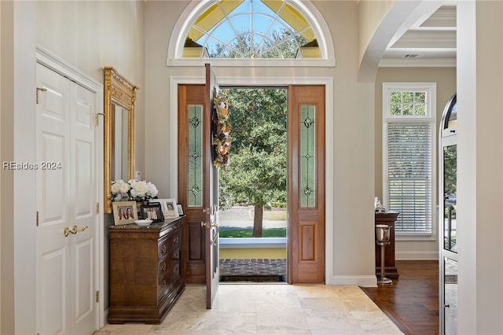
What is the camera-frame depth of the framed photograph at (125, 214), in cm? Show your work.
Edge pixels: (112, 212), (137, 212)
True size across the view ≈ 22.7 cm
Size in pixels = 137 − 112 = 25 px
Focal length ≈ 380 px
Distance = focal length × true size / size in pixels = 380 × 22.7 / 25 = 345.0 cm
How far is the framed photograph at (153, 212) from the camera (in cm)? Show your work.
Edge pixels: (140, 212), (162, 212)
True size across the view ≈ 22.5 cm
Size in pixels = 162 − 140 = 22 px
Distance = focal length × true size / size in pixels = 380 × 22.5 / 22 = 388.6 cm
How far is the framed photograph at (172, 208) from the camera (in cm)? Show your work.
Edge pixels: (169, 198), (173, 218)
True size across the view ≈ 22.7 cm
Size in pixels = √((173 − 169)² + (218 − 198)²) = 20 px
Distance = focal length × true size / size in pixels = 380 × 22.7 / 20 = 431.3 cm
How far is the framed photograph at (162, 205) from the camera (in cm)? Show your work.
Edge pixels: (150, 199), (167, 211)
True size across the view ≈ 22.8 cm
Size in pixels = √((167 − 150)² + (211 − 199)²) = 21 px
Distance = focal length × true size / size in pixels = 380 × 22.8 / 21 = 412.6 cm
